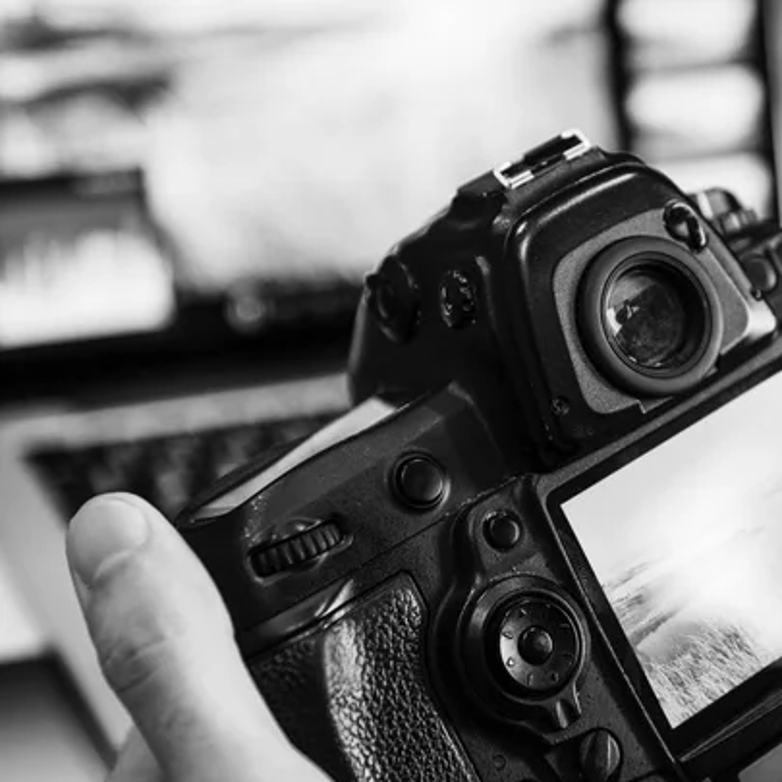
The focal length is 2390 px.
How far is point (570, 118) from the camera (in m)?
0.85
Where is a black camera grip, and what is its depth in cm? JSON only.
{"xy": [385, 738], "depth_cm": 47.8}
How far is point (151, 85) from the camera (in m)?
0.82
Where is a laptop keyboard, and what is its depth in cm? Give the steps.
Pixel: (167, 460)
Endpoints: (47, 483), (336, 414)
Size in pixels = √((336 − 47)² + (483 − 414)²) = 297 px
Actual size ≈ 9.6 cm
Distance = focal length × actual size ÷ size in pixels = 2390 × 9.6 ÷ 297 = 77.3 cm
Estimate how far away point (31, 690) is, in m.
0.64
